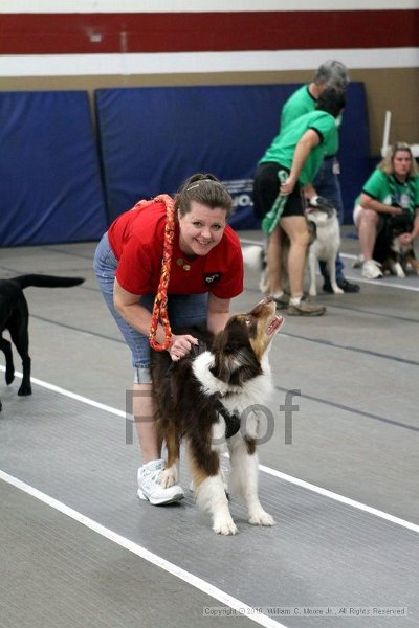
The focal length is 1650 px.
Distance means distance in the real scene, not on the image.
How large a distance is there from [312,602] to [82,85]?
12657 mm

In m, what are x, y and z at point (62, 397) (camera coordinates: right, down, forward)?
(-0.75, 0.43, 8.44)

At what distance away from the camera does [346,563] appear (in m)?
5.30

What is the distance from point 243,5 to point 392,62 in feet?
7.33

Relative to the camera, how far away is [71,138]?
16.7 meters

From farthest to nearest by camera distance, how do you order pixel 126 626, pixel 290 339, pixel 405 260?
pixel 405 260 > pixel 290 339 > pixel 126 626

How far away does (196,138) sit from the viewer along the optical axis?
1747 cm

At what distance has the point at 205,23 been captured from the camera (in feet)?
57.7

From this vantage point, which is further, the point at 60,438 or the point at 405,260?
the point at 405,260

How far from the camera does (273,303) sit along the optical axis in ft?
17.7

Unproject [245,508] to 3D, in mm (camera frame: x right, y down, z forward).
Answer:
(133, 718, 6102)

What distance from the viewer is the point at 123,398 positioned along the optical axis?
836 cm

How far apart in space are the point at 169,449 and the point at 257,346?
0.79 m

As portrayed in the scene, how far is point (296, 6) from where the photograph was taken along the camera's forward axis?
59.8 ft

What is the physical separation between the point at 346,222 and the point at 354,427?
11019 millimetres

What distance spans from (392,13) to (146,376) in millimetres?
13623

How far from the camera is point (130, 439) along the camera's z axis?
7.33m

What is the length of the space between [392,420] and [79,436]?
1.47 metres

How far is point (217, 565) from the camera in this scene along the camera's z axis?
528 cm

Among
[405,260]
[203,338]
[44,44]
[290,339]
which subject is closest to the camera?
[203,338]

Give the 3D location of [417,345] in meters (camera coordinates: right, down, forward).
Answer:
(1.26, 0.19, 10.01)

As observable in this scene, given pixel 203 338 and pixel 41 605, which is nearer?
pixel 41 605

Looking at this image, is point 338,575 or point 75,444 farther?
point 75,444
